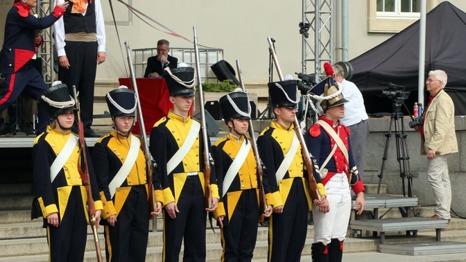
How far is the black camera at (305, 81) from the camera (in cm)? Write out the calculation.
Edge pixels: (302, 72), (302, 94)
Actual size ≈ 29.5 cm
Apparent size = 94 - 72 = 22 px
Focal length ≈ 1020 px
Depth = focal length * actual size / apparent size = 1020 * 29.5 / 22 = 1367.7 cm
